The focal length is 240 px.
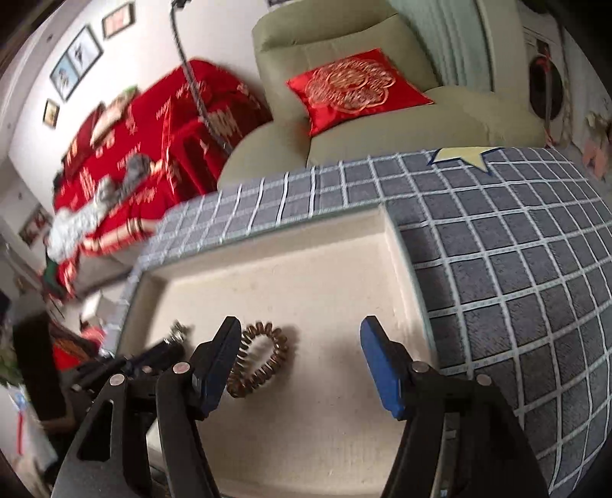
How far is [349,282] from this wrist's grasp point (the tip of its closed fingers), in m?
0.071

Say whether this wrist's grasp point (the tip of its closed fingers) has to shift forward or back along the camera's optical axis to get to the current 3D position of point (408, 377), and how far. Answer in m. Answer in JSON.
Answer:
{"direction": "back", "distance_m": 0.058}

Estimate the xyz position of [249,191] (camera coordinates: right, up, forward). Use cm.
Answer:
(-7.6, 10.5, 33.7)

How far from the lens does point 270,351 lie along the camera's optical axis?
17.0 centimetres

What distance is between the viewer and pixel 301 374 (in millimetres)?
151

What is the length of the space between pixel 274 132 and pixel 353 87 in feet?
0.978

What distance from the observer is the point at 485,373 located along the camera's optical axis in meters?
0.105

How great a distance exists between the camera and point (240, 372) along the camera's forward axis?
0.162m

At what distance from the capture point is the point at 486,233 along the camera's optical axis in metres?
0.161

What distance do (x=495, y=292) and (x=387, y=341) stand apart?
11.9cm

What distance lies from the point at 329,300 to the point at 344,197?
0.417 ft

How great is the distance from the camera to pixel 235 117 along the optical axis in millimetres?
951

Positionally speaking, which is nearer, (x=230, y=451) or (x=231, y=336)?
(x=231, y=336)

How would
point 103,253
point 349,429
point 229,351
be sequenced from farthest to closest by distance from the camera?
point 103,253
point 349,429
point 229,351

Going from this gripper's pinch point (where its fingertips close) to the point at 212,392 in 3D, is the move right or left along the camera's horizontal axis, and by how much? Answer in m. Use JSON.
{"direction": "left", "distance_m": 0.033}

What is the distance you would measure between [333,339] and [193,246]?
9.39 inches

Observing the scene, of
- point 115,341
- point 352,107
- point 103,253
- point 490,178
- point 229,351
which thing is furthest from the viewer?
point 103,253

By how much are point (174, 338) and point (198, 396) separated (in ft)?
0.535

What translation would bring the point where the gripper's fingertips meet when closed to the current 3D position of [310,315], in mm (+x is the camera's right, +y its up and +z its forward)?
(7, -5, 50)

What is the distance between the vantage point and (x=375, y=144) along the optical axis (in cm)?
48.4

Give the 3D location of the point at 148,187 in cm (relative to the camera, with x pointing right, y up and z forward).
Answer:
(-74.5, 36.4, 94.4)

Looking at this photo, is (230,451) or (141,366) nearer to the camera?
(230,451)

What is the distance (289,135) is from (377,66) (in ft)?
1.431

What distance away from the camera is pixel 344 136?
0.556m

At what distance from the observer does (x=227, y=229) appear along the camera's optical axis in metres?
0.298

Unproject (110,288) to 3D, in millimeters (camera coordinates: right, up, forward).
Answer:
(-1548, -220, 1459)

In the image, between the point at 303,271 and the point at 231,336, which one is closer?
the point at 231,336
